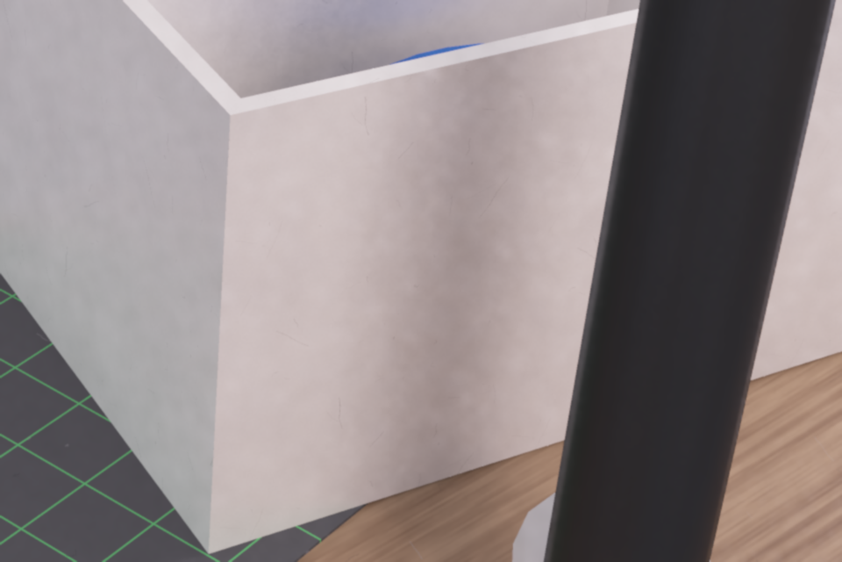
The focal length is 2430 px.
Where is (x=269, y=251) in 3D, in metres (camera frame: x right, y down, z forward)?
(-0.060, -0.012, 0.960)

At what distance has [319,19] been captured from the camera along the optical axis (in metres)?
1.24

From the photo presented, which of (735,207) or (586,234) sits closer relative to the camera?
(735,207)

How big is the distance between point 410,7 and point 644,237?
569 millimetres

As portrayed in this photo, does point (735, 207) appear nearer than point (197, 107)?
Yes

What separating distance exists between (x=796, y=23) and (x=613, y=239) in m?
0.10

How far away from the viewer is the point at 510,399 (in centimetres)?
108.7

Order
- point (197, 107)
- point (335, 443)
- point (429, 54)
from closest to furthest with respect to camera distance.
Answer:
point (197, 107), point (335, 443), point (429, 54)

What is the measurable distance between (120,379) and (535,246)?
0.644ft

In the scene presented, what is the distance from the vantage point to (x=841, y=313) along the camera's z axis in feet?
3.88

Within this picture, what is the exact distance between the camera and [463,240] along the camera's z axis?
3.329 ft

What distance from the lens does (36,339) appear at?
1150 mm

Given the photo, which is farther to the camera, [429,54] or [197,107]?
[429,54]

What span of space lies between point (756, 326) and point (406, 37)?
0.56 meters

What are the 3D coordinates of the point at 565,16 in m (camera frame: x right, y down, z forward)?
(0.079, -0.145, 1.332)

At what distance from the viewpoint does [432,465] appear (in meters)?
1.08

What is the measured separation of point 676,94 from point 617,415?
11.7cm

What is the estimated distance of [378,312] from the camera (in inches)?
39.82

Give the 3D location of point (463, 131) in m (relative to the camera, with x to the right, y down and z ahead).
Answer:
(0.017, -0.060, 0.980)

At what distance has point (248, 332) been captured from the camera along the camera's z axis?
97.8 centimetres

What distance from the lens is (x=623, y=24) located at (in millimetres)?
996

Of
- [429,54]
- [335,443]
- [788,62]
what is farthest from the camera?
[429,54]

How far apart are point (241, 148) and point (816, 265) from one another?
0.34m
